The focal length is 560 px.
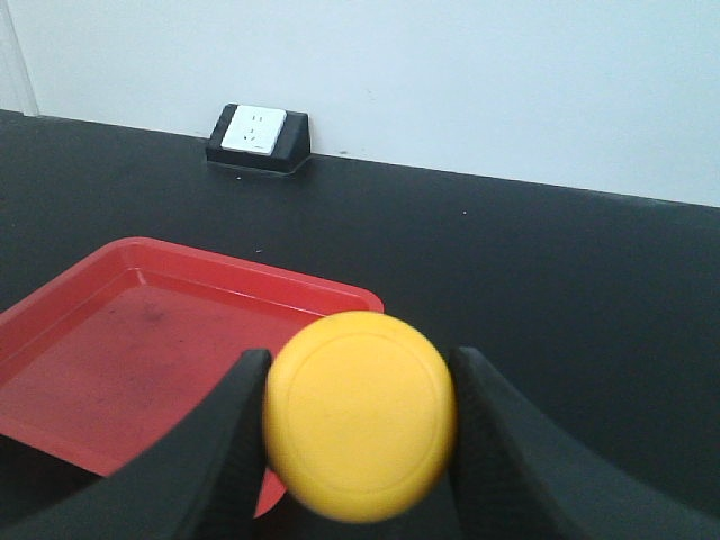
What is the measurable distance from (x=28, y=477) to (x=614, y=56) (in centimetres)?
77.4

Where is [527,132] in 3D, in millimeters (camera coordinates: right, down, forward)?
(245, -175, 808)

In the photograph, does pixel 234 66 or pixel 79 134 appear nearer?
pixel 234 66

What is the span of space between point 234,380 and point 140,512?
0.03 metres

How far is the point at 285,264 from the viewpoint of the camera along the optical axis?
652 mm

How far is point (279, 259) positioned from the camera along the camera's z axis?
26.03 inches

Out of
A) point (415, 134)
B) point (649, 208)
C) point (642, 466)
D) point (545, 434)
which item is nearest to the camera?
point (545, 434)

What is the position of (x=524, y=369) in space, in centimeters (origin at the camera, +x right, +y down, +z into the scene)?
(15.2, 10.6, 50.9)

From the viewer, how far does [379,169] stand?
0.88m

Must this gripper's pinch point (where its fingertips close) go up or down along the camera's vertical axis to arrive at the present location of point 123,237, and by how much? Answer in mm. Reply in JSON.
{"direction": "up", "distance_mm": 49}

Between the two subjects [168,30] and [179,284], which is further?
[168,30]

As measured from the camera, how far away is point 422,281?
2.052 ft

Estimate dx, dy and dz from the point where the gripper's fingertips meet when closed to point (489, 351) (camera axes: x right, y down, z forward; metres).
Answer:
(0.125, 0.064, 0.409)

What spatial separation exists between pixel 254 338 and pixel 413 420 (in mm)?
467

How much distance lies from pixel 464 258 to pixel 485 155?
247 mm

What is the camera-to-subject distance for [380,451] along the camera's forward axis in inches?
3.40

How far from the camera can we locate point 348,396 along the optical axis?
10.0 centimetres

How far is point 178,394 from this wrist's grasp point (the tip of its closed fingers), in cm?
39.8

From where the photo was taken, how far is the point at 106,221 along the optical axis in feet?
2.43

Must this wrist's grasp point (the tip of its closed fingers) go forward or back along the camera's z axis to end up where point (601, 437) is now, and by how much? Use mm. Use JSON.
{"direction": "forward", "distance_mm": 326}

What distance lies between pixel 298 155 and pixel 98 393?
0.51 metres

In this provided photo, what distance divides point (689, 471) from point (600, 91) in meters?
0.51

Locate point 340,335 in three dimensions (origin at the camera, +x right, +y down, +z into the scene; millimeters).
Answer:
(-3, 16, 109)

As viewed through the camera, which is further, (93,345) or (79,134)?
(79,134)

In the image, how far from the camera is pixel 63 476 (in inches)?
16.24

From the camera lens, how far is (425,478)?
0.07 meters

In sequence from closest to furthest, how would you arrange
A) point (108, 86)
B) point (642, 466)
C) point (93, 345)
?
point (642, 466)
point (93, 345)
point (108, 86)
